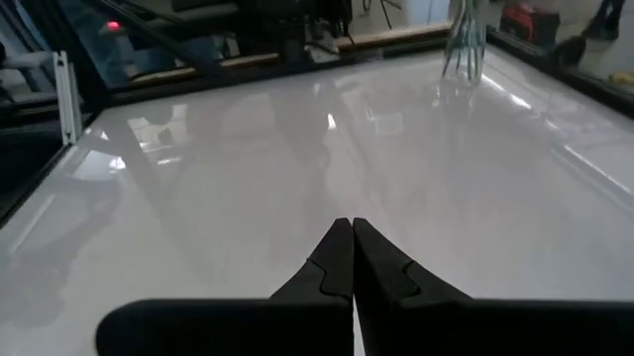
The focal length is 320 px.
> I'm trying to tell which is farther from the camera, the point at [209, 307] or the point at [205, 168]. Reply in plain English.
The point at [205, 168] is deeper.
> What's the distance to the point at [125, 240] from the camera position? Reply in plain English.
Maybe 0.317 m.
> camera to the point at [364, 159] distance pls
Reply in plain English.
The depth is 0.372 m.
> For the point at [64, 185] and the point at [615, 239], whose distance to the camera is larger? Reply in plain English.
That would be the point at [64, 185].
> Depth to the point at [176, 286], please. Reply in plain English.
The depth is 0.267 m.
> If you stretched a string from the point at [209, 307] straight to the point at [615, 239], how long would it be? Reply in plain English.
It's about 0.324 m.
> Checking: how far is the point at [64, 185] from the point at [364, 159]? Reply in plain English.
roughly 0.382 m
